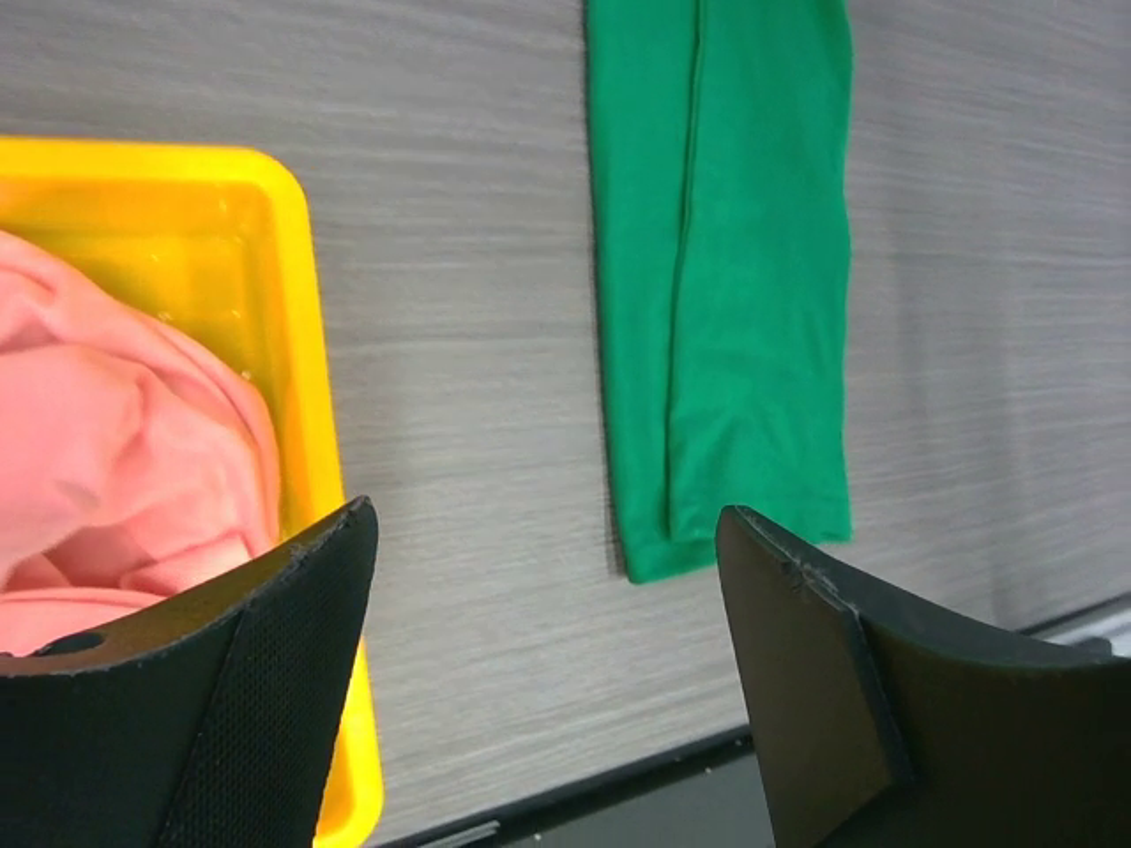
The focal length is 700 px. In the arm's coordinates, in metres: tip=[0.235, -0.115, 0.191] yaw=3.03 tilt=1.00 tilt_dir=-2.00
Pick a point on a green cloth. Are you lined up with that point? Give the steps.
Green cloth: at (716, 96)
Going straight down, the gripper lands at: (375, 485)
Offset right in the image ≈ 0.185 m
Offset up in the image ≈ 0.219 m
Image right, in the arm's axes = (cos(yaw), sin(yaw)) = (cos(3.03), sin(3.03)) = (-0.994, 0.111)
Image up, in the arm's axes = (-sin(yaw), cos(yaw)) = (-0.111, -0.994)
Move = offset right * image right + offset up * image up = 0.185 * (-0.994, 0.111) + 0.219 * (-0.111, -0.994) = (-0.208, -0.197) m
New position = tip + move = (0.235, -0.115) + (-0.208, -0.197) = (0.027, -0.312) m
Distance to move = sqrt((-0.208)^2 + (-0.197)^2) = 0.286 m
Lined up (within 0.02 m)? 0.286 >= 0.02, so no
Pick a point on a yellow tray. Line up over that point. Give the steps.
Yellow tray: at (195, 234)
Going straight down, the gripper lands at: (375, 485)
Offset right in the image ≈ -0.074 m
Offset up in the image ≈ 0.100 m
Image right, in the arm's axes = (cos(yaw), sin(yaw)) = (cos(3.03), sin(3.03)) = (-0.994, 0.111)
Image up, in the arm's axes = (-sin(yaw), cos(yaw)) = (-0.111, -0.994)
Move = offset right * image right + offset up * image up = -0.074 * (-0.994, 0.111) + 0.100 * (-0.111, -0.994) = (0.062, -0.108) m
New position = tip + move = (0.235, -0.115) + (0.062, -0.108) = (0.297, -0.223) m
Distance to move = sqrt(0.062^2 + (-0.108)^2) = 0.125 m
Already lined up (within 0.02 m)? 0.125 >= 0.02, so no
